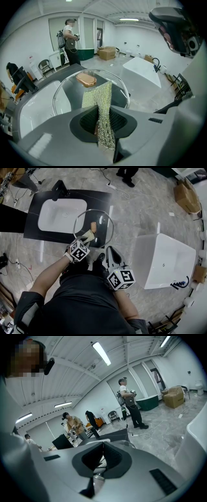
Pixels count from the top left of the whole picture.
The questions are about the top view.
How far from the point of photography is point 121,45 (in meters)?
3.848

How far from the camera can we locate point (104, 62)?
233.7 centimetres

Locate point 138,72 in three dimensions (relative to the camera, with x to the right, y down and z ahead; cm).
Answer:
(62.0, -17.4, 72.1)

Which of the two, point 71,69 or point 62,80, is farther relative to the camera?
point 71,69

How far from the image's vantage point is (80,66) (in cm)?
34.9

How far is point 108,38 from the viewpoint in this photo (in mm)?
3421

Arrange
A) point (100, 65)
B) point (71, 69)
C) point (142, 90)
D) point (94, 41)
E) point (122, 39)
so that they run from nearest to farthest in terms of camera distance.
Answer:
point (71, 69) < point (142, 90) < point (100, 65) < point (94, 41) < point (122, 39)

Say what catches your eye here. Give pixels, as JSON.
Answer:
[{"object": "cloth", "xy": [99, 97]}, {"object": "lid", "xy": [64, 90]}, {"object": "handle", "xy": [86, 79]}]

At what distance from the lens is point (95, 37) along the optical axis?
2657mm

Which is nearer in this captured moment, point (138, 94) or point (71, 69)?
point (71, 69)

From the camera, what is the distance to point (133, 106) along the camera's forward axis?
2.805ft

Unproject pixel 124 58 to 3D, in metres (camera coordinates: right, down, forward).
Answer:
(1.651, -1.817, 3.241)

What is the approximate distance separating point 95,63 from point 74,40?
54.18 inches

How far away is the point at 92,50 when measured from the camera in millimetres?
2544

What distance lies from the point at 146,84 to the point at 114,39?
543.6cm

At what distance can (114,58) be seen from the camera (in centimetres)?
286.3

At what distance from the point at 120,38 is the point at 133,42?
1.276 meters

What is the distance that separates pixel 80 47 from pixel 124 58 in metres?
2.998
